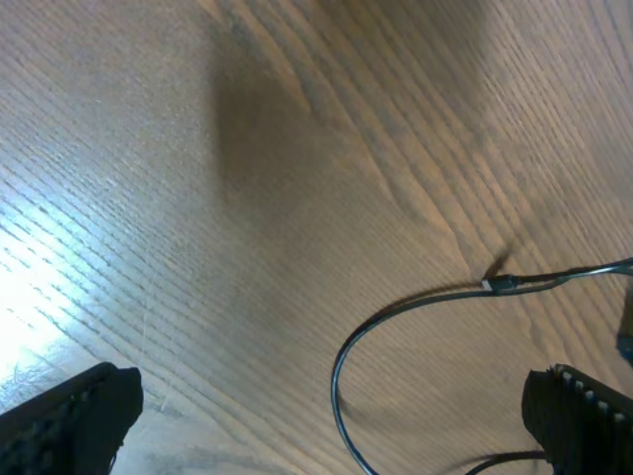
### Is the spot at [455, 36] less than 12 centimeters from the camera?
No

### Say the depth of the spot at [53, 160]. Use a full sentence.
The distance from the camera to the spot at [53, 160] comes out to 21.0 centimeters.

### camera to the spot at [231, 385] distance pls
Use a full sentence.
By my estimate, the spot at [231, 385] is 26.2 centimeters from the camera.

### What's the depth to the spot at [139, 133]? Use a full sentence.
The z-distance from the camera to the spot at [139, 133] is 21.9 centimeters.

